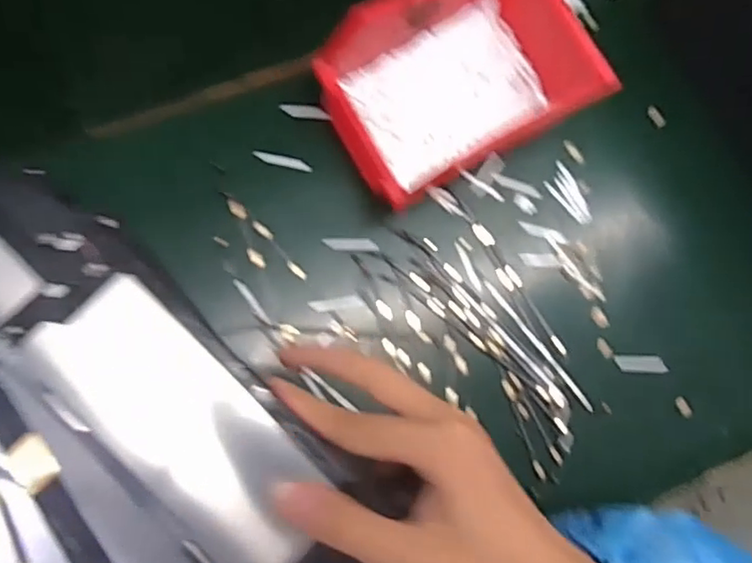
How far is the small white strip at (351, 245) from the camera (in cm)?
40.1
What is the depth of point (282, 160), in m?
0.403
